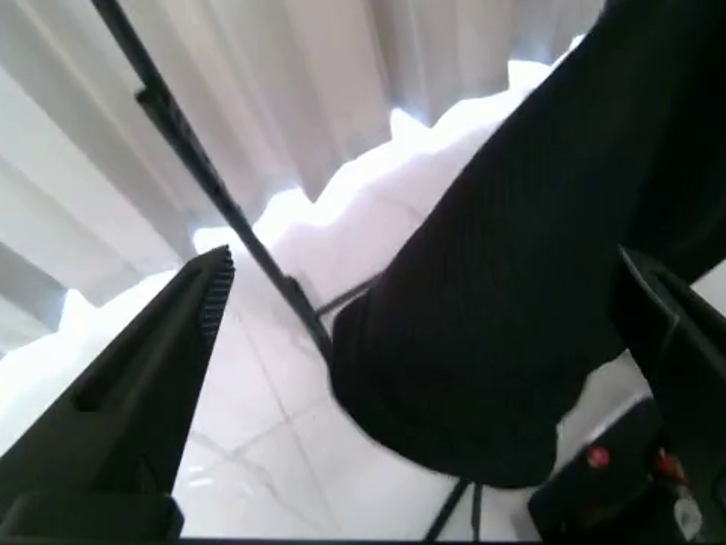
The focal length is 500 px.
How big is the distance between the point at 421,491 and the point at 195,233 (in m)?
0.830

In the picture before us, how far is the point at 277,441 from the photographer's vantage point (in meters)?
1.042

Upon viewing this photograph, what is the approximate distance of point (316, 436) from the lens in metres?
1.036

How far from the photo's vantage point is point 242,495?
0.997 metres

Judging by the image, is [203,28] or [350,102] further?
[350,102]

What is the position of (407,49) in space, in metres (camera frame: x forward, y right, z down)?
(1.156, 0.105, -0.527)

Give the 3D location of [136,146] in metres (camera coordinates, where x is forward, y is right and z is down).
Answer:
(1.051, -0.480, -0.268)

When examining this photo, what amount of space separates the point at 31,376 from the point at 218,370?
0.472 metres

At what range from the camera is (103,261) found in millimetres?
1184

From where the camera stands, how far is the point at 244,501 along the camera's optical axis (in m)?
0.992

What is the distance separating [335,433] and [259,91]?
744 millimetres

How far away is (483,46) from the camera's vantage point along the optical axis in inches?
49.18

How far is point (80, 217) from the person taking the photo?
3.502 ft

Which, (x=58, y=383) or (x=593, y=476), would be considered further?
(x=58, y=383)

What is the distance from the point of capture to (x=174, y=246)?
1.219 meters

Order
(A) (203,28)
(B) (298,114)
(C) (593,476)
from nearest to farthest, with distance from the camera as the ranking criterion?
(C) (593,476) < (A) (203,28) < (B) (298,114)

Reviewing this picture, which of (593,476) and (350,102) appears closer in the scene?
(593,476)

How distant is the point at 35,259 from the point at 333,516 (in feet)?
2.782

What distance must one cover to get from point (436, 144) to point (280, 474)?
92.5 centimetres

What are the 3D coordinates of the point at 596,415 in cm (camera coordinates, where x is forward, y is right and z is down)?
(74.9, 36.3, 22.2)

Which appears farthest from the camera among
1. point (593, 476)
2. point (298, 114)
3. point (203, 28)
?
point (298, 114)

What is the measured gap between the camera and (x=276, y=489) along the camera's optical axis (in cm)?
99.6

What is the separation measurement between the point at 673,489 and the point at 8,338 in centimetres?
140.6
